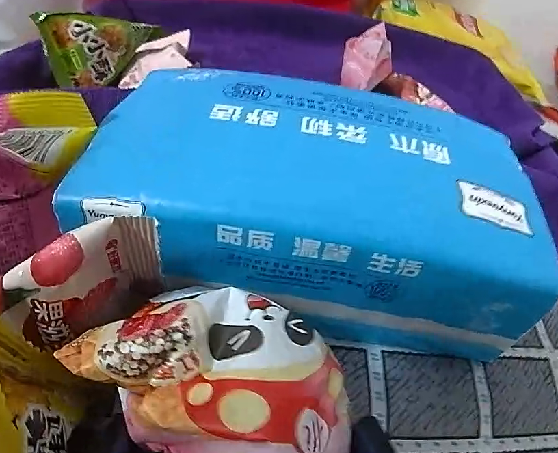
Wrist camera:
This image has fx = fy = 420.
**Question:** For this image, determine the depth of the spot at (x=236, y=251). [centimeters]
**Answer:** 11.5 cm.

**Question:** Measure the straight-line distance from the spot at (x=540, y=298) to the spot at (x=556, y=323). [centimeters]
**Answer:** 7.9 cm.

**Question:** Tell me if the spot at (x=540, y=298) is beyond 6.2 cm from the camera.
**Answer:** Yes.

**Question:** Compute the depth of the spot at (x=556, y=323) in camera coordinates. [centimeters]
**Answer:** 16.3 cm.

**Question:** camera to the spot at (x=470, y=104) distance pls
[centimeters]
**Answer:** 28.3 cm.

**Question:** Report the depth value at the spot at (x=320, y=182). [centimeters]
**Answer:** 11.5 cm.

